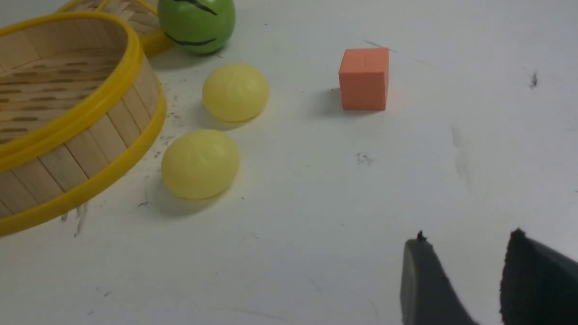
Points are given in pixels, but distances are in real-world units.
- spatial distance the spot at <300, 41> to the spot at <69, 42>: 9.2 inches
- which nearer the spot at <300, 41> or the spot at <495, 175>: the spot at <495, 175>
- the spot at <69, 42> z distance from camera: 17.6 inches
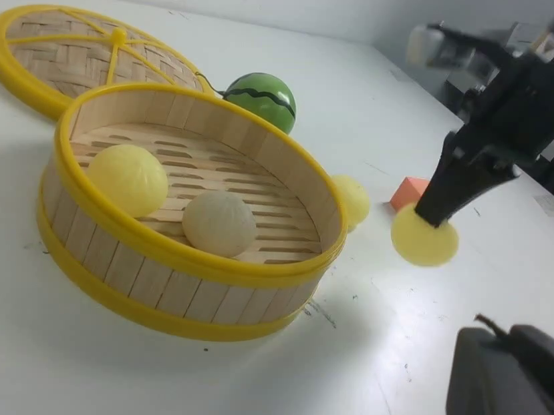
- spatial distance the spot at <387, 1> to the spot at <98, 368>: 38.0 inches
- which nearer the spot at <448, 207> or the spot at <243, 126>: the spot at <448, 207>
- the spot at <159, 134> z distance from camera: 20.1 inches
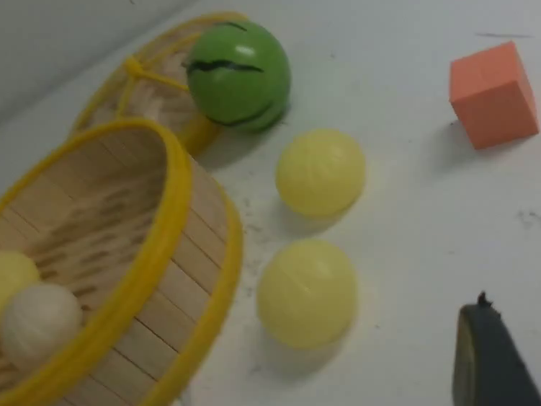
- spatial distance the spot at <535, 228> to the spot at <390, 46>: 8.3 inches
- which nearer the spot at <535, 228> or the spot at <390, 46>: the spot at <535, 228>
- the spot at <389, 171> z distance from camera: 14.9 inches
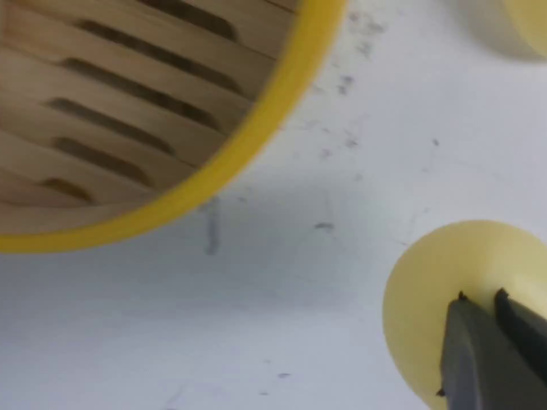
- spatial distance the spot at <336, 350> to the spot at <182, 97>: 4.8 inches
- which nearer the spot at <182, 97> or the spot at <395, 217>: the spot at <182, 97>
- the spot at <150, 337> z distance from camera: 8.9 inches
